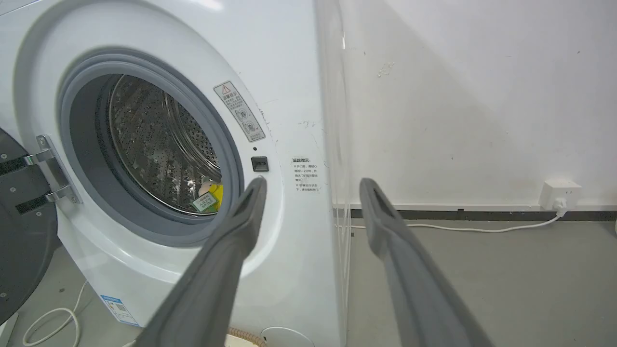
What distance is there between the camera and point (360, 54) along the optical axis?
2.308ft

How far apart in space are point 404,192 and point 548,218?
504 millimetres

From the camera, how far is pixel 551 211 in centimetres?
80.0

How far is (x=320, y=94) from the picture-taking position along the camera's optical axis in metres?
0.263

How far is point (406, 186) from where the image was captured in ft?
2.715

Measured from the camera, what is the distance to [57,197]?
43.5 cm

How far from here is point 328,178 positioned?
1.006 ft

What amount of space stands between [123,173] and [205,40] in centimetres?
39.6

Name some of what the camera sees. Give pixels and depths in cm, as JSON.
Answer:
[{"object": "socket", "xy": [559, 193], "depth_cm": 76.7}, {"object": "plush laundry", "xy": [210, 198], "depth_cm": 56.5}]

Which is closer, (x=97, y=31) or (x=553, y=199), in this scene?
(x=97, y=31)

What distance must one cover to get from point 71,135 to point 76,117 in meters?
0.034

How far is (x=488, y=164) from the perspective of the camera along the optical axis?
29.03 inches

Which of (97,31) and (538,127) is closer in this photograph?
(97,31)

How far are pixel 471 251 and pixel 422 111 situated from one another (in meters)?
0.458

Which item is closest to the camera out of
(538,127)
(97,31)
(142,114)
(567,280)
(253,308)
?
(97,31)

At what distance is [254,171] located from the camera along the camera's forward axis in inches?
13.55

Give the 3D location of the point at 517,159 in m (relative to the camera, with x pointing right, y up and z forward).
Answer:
(0.642, 0.100, 0.716)

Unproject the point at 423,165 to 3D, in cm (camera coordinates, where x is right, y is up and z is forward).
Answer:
(37.6, 8.7, 78.3)
